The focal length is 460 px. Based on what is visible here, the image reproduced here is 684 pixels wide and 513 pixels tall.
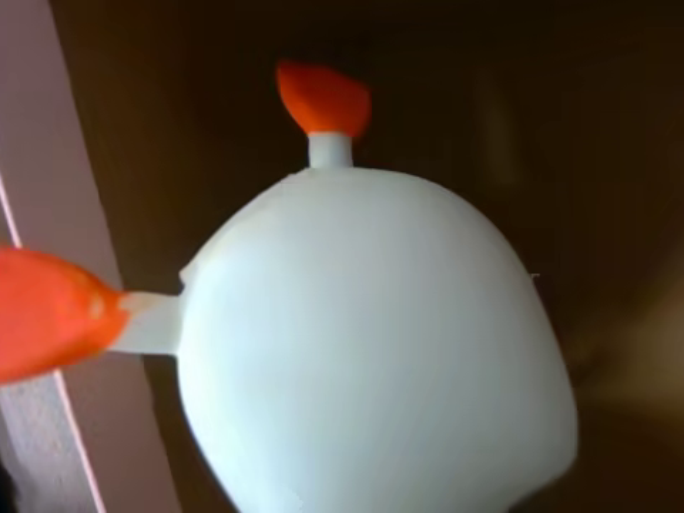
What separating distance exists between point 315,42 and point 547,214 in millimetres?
89

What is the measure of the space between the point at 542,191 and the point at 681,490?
0.105 m

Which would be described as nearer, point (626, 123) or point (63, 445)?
point (626, 123)

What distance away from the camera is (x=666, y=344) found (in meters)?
0.130

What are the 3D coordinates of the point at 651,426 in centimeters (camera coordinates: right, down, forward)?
(9.6, 5.3, 13.7)

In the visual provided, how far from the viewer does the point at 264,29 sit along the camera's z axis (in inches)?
5.84

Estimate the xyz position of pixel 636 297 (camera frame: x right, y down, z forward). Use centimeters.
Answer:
(8.6, 1.2, 13.0)

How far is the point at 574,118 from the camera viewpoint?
0.125m

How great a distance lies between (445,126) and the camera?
0.137 m

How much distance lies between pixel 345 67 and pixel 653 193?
9.6cm

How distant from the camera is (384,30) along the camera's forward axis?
13.7cm

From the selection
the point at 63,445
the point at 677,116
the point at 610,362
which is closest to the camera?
the point at 677,116

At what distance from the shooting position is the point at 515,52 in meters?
0.126

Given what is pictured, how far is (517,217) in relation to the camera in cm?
13.6

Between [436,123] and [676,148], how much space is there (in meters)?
0.065

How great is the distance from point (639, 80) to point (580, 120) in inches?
0.66

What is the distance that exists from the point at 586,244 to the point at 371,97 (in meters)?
0.078

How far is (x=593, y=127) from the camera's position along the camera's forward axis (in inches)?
4.87

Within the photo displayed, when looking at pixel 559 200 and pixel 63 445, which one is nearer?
pixel 559 200

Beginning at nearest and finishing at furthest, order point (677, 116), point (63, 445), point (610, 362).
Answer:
1. point (677, 116)
2. point (610, 362)
3. point (63, 445)

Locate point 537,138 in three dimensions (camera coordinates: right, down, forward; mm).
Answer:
(56, -34, 129)

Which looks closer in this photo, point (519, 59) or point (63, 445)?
point (519, 59)

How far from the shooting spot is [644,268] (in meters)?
0.128
